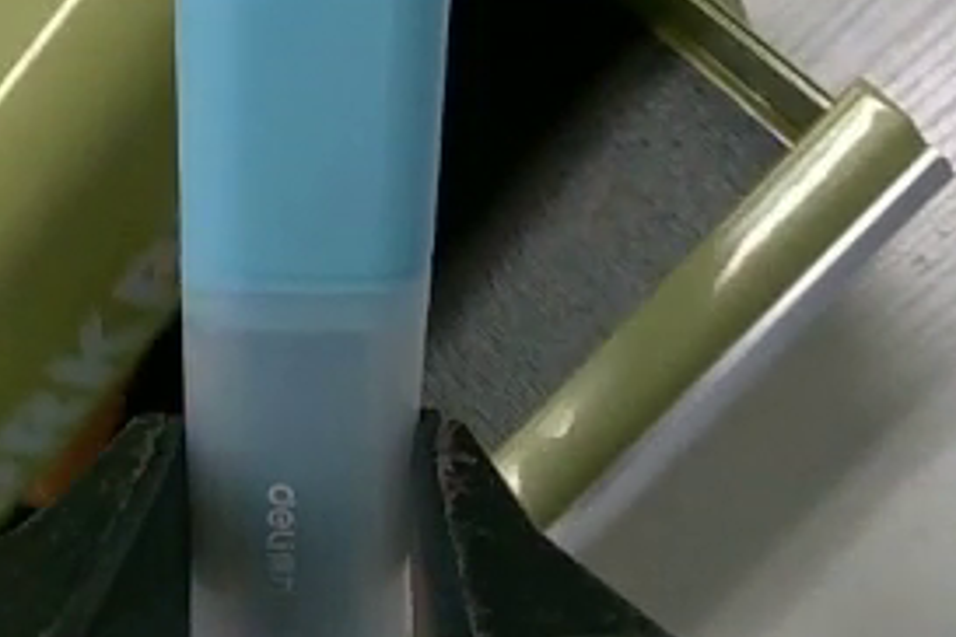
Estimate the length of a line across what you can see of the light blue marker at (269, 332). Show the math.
Real size ≈ 2.2 cm
Edge pixels: (183, 332), (421, 332)
Apparent size = 421 - 183 = 238 px
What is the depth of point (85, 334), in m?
0.225
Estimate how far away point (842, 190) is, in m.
0.207
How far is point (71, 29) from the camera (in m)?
0.189
